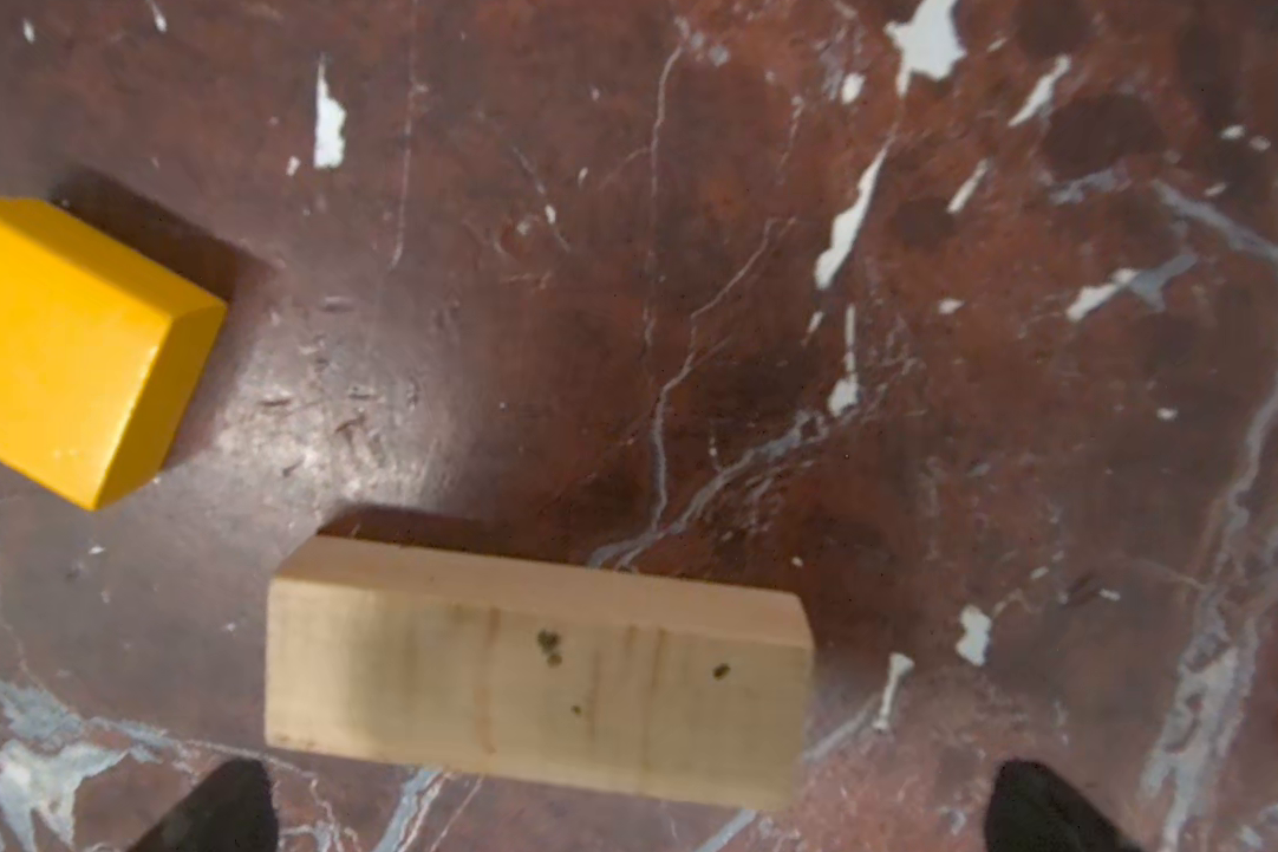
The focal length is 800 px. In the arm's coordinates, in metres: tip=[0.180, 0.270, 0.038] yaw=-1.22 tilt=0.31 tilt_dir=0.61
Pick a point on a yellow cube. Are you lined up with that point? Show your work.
Yellow cube: at (56, 353)
Going straight down, the gripper lands at: (623, 710)
Offset right in the picture ≈ -0.075 m
Offset up in the picture ≈ 0.046 m
Picture right, in the arm's axes = (cos(yaw), sin(yaw)) = (cos(-1.22), sin(-1.22)) = (0.344, -0.939)
Picture up, in the arm's axes = (-sin(yaw), cos(yaw)) = (0.939, 0.344)
Move = offset right × picture right + offset up × picture up = -0.075 × (0.344, -0.939) + 0.046 × (0.939, 0.344) = (0.017, 0.086) m
Target = tip + move = (0.180, 0.270) + (0.017, 0.086) = (0.197, 0.356) m
Length of the move = √(0.017² + 0.086²) = 0.088 m
Lined up (within 0.02 m)? 0.088 ≥ 0.02, so no
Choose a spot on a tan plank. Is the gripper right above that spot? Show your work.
Tan plank: at (474, 664)
Going straight down, the gripper lands at: (623, 710)
Offset right in the picture ≈ -0.020 m
Offset up in the picture ≈ 0.005 m
Picture right, in the arm's axes = (cos(yaw), sin(yaw)) = (cos(-1.22), sin(-1.22)) = (0.344, -0.939)
Picture up, in the arm's axes = (-sin(yaw), cos(yaw)) = (0.939, 0.344)
Move = offset right × picture right + offset up × picture up = -0.020 × (0.344, -0.939) + 0.005 × (0.939, 0.344) = (-0.002, 0.020) m
Target = tip + move = (0.180, 0.270) + (-0.002, 0.020) = (0.178, 0.290) m
Length of the move = √((-0.002)² + 0.020²) = 0.02010 m
Lined up (within 0.02 m)? 0.02010 ≥ 0.02, so no
